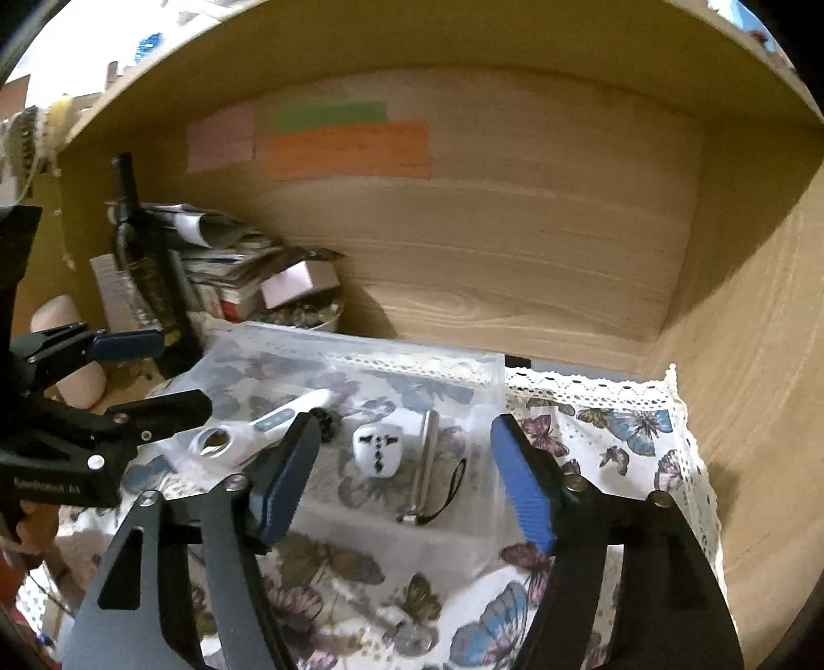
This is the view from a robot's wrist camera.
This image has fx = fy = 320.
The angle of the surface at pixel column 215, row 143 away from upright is 1 deg.
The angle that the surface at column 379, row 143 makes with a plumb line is 1 deg.
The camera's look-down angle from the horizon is 34 deg.
